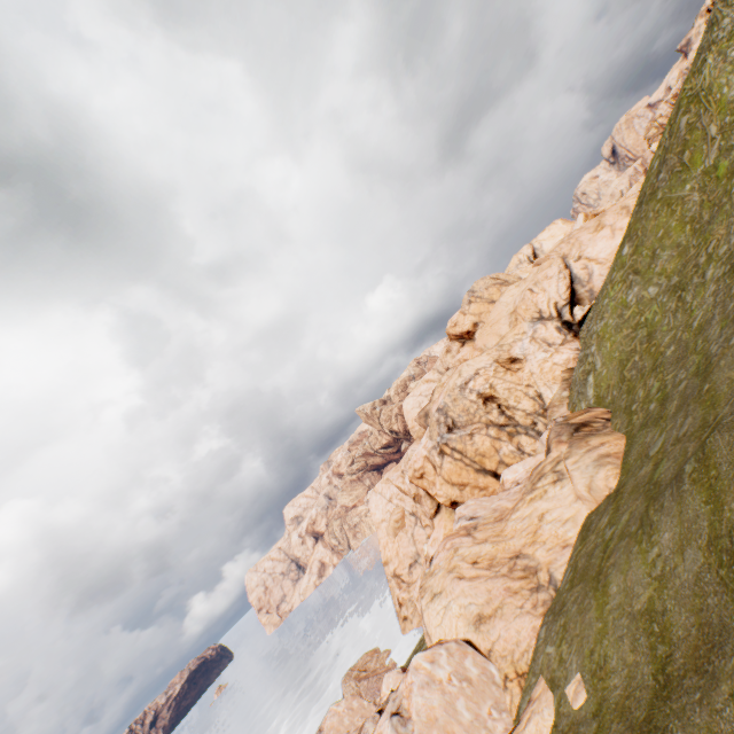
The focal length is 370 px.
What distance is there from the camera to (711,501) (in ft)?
31.4

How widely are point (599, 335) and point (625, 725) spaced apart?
1177 inches

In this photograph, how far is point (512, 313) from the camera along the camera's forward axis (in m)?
51.8

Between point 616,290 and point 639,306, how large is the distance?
4.10m

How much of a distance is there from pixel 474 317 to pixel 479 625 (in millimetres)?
54380

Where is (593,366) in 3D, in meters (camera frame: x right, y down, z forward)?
(19.87, -0.05, 32.19)

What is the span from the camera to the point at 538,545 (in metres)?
22.3

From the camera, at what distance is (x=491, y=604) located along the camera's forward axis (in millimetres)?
20750

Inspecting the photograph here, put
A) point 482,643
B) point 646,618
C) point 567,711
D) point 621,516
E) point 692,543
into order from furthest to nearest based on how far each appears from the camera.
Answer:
point 482,643 → point 621,516 → point 567,711 → point 646,618 → point 692,543

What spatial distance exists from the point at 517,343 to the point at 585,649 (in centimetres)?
3970

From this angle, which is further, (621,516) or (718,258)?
(718,258)

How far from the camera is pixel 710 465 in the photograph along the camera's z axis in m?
10.1

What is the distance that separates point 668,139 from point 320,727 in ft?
209

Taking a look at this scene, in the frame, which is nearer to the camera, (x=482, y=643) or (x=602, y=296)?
(x=482, y=643)

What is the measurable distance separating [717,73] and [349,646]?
318 ft

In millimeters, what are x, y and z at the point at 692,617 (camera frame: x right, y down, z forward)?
(7960, 6135, 8984)

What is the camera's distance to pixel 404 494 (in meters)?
68.9

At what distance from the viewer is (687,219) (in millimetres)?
26266

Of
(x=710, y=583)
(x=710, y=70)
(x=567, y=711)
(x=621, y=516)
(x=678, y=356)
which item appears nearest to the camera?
(x=710, y=583)

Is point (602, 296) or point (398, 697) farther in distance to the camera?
point (602, 296)

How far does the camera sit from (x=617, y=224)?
41688mm

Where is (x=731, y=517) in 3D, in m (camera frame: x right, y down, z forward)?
(8.50, 3.52, 8.57)

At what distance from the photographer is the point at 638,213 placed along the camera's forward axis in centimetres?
3328
